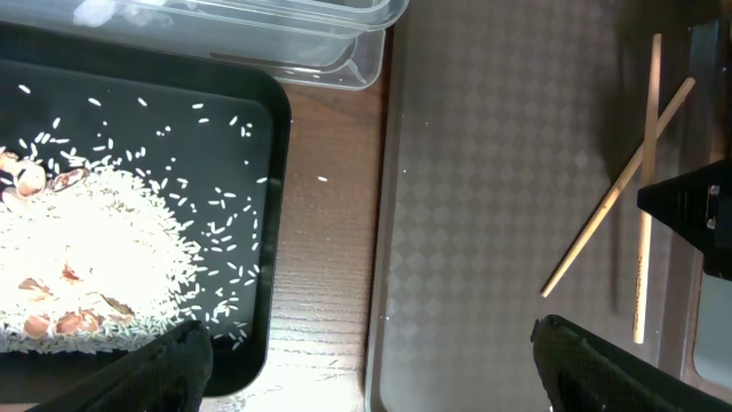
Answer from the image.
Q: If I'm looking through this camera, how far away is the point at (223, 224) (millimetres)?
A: Looks like 241 millimetres.
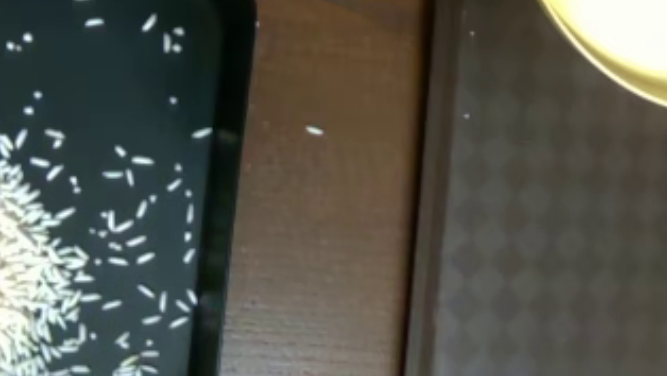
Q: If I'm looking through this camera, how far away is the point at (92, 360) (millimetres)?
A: Looks like 249 millimetres.
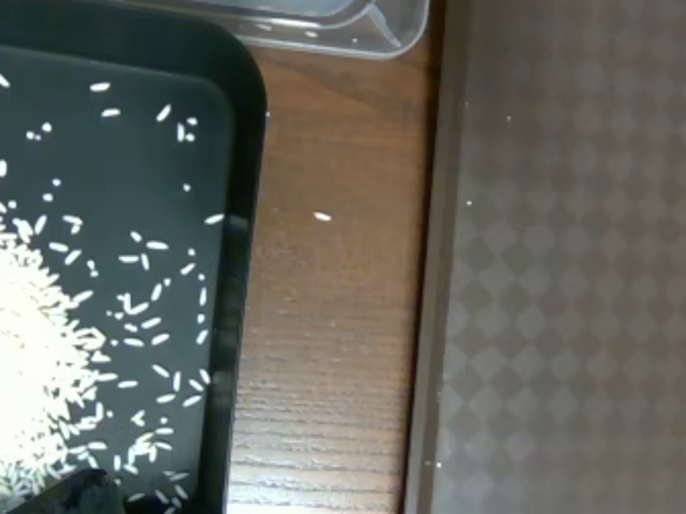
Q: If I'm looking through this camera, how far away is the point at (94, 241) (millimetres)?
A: Looks like 245 millimetres.
